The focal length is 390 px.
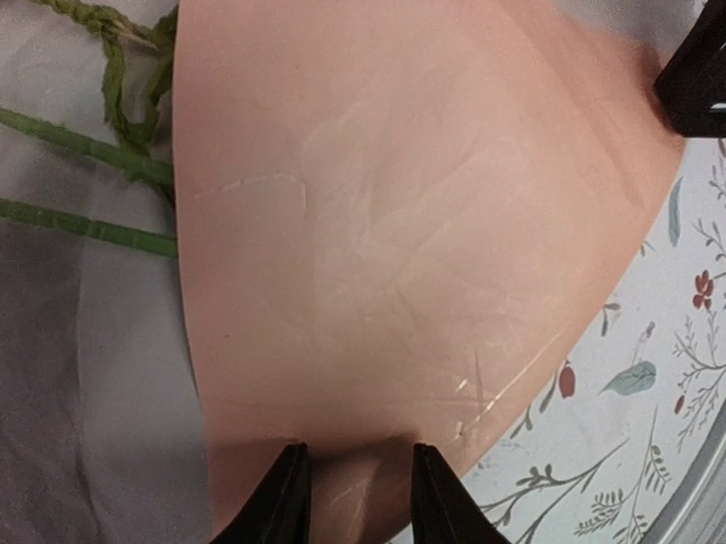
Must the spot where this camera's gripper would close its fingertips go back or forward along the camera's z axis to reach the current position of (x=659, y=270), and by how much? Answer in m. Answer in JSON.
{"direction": "forward", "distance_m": 0.022}

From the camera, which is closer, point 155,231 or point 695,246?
point 155,231

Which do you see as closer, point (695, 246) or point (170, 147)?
point (170, 147)

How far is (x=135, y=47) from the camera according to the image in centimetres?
9.1

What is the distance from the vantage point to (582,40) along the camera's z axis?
0.11 metres

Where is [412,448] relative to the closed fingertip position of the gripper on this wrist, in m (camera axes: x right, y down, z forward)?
(0.014, -0.003, 0.002)

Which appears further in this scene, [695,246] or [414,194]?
[695,246]

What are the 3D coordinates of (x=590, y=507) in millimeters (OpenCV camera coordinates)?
(86, 90, 107)

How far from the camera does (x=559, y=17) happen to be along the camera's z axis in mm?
112

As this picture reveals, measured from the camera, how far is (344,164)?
95mm

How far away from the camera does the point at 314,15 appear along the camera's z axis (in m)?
0.10

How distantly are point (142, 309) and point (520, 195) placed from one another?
0.11 meters

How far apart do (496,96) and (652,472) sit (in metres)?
0.16

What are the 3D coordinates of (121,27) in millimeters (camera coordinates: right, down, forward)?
(-75, -75, 90)

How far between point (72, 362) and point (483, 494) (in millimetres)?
128

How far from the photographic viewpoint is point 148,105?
0.09 m

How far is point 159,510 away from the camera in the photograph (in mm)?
88

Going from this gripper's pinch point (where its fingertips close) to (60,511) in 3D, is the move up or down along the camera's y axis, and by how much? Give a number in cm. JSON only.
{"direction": "down", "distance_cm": 2.8}

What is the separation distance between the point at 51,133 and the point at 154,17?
48 millimetres

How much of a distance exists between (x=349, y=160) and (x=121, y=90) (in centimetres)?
7.1

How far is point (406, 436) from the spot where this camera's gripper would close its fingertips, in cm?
1.4

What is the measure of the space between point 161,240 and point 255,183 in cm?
2.9

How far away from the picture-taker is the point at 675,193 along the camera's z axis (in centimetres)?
12.0

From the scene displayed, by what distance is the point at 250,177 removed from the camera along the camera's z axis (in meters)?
0.09

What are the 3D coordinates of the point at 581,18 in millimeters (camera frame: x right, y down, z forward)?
(89, -100, 116)
